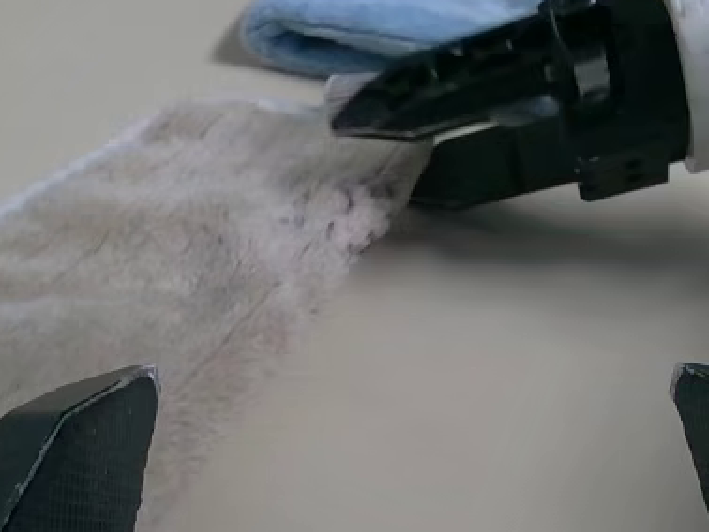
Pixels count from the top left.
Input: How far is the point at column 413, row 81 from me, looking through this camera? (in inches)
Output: The depth is 8.3 in.
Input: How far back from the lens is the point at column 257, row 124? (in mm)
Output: Roughly 294 mm from the viewpoint.
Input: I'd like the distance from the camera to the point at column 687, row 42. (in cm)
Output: Maybe 20.4 cm.
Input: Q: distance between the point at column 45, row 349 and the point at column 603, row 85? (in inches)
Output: They're about 6.3 in apart.
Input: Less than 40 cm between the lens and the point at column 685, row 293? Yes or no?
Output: yes
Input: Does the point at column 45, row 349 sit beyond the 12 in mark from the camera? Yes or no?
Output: no
